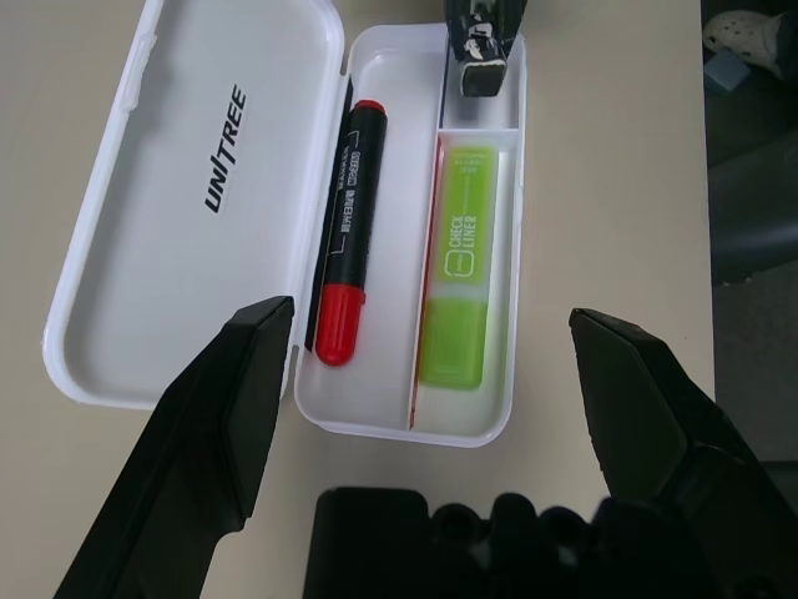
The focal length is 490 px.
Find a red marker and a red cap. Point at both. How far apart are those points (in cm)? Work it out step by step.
Red marker: at (362, 156), depth ≈ 22.2 cm
Red cap: at (342, 300), depth ≈ 20.4 cm
Offset across the image ≈ 6.5 cm
Depth offset = 22.2 − 20.4 = 1.8 cm
Straight-line distance = √(offset across the image² + depth offset²) = √(6.5² + 1.8²) = 6.7 cm
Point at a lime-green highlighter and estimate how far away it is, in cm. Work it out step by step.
Location: (458, 277)
Opposite edges: (449, 386), (467, 146)
Size in the image = √((467 − 449)² + (386 − 146)²) = 241 px
Real size ≈ 10.5 cm
Depth = focal length × real size / size in the image = 490 × 10.5 / 241 = 21.3 cm
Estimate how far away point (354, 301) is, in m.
0.206
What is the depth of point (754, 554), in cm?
6.4
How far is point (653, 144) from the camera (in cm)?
21.8
